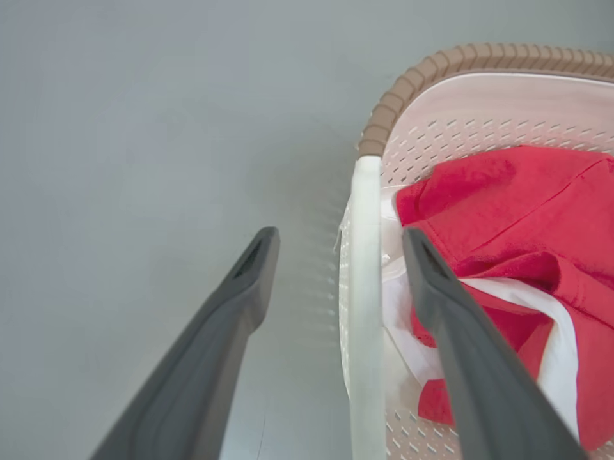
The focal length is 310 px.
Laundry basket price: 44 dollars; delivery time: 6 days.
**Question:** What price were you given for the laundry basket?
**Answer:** The laundry basket's price is 44 dollars.

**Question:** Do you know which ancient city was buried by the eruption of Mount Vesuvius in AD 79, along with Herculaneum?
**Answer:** Pompeii was buried by that eruption.

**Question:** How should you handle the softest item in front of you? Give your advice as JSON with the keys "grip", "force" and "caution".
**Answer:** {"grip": "pinch a raised fold between both fingers", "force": "light but firm enough to stop it slipping", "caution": "lift slowly so it does not snag on the rim"}

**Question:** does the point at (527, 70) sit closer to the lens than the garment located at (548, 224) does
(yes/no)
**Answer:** Yes.

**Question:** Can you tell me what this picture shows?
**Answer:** The picture looks down past two dark gripper fingers at the rim of a white perforated basket holding crumpled red and white fabric, with a plain grey surface beside it.

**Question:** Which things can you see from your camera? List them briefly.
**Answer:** I can see a white basket with a partly brown-wrapped rim, red and white fabric, a plain grey surface and my two gripper fingers.

